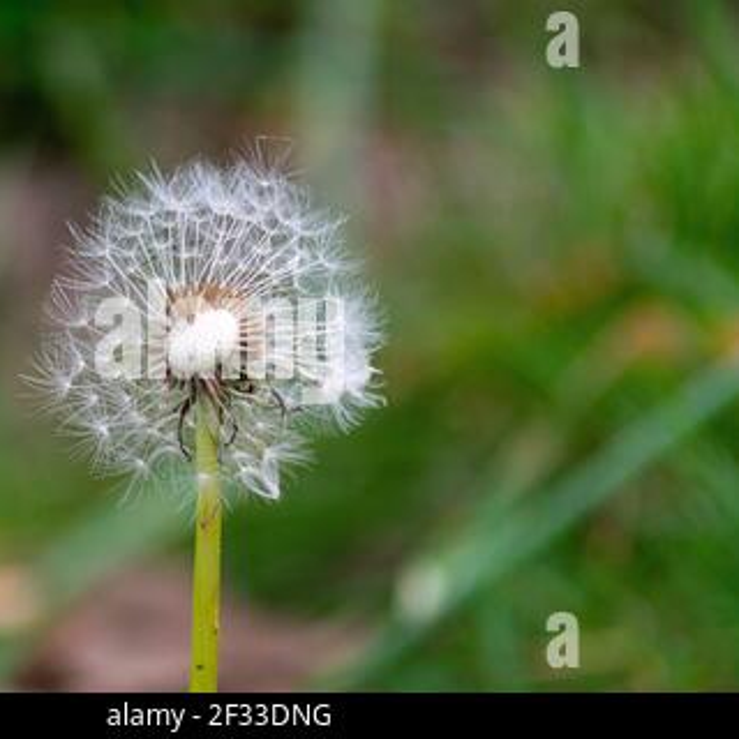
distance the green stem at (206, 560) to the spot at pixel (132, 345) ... 4 cm
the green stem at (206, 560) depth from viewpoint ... 39 cm
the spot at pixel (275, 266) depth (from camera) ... 43 cm
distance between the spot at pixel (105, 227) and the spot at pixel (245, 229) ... 3 cm
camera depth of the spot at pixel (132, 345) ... 41 cm
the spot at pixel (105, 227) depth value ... 41 cm
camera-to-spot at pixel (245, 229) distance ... 43 cm
